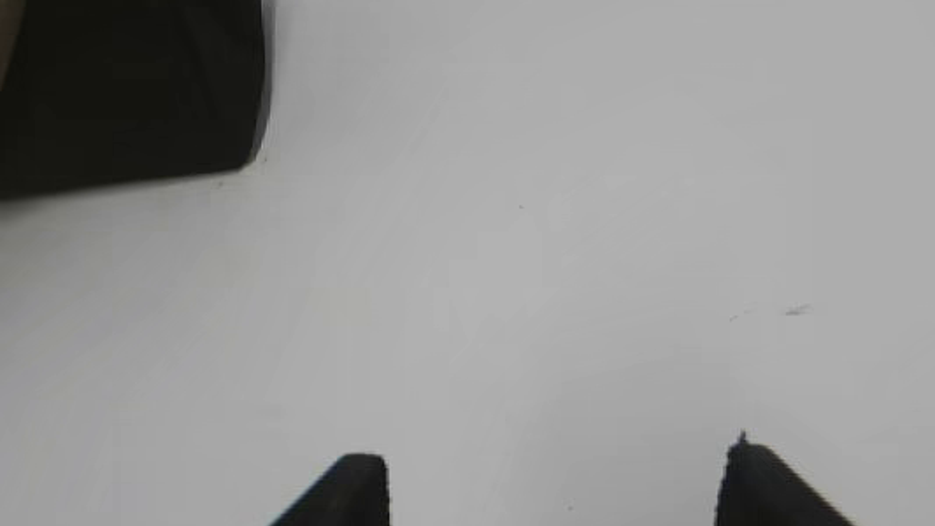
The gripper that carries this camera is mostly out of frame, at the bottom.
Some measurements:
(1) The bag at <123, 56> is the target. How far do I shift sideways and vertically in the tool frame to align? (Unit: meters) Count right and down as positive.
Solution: -0.182, -0.029
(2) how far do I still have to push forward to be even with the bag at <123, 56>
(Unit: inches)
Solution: 11.7
